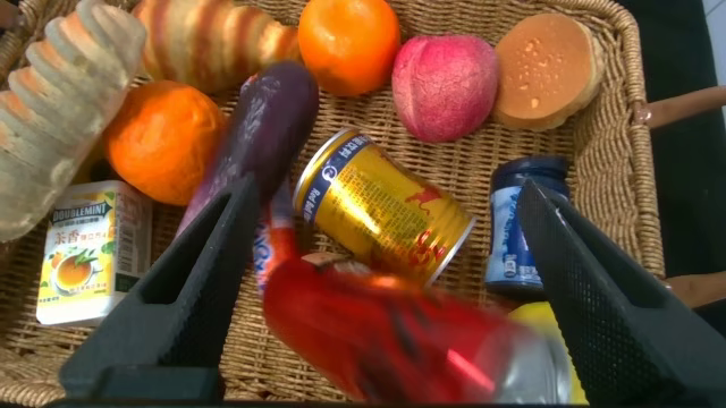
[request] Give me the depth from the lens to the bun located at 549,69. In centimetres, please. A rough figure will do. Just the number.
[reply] 24
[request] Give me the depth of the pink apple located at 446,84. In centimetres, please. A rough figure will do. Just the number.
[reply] 22
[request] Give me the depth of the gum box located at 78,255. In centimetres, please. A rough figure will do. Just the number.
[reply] 20
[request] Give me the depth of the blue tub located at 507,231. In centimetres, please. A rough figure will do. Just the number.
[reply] 22
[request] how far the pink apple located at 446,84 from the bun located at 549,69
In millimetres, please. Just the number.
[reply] 76
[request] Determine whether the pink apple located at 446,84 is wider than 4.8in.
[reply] No.
